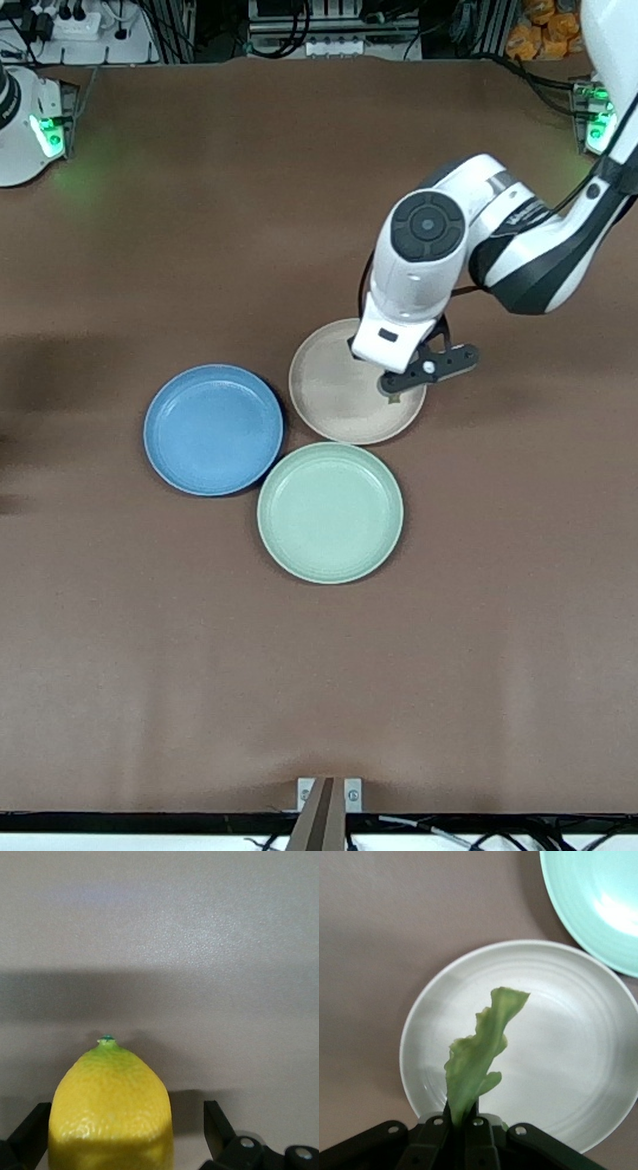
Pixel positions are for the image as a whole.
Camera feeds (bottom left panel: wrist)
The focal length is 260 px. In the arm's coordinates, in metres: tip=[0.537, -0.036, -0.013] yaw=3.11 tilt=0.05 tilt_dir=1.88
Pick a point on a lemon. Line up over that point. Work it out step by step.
Lemon: at (112, 1109)
Where the gripper would land: (129, 1105)
Offset right in the image ~ -0.003 m
Offset up in the image ~ 0.031 m
Image right, in the arm's axes = (cos(yaw), sin(yaw)) = (cos(3.11), sin(3.11)) = (-1.000, 0.032)
Image up, in the arm's axes = (-sin(yaw), cos(yaw)) = (-0.032, -1.000)
Move = offset right * image right + offset up * image up = -0.003 * (-1.000, 0.032) + 0.031 * (-0.032, -1.000) = (0.002, -0.031) m
New position = tip + move = (0.537, -0.036) + (0.002, -0.031) = (0.539, -0.067) m
Length of the move = sqrt(0.002**2 + (-0.031)**2) = 0.031 m
Lined up already (within 0.02 m)? 0.031 >= 0.02, so no
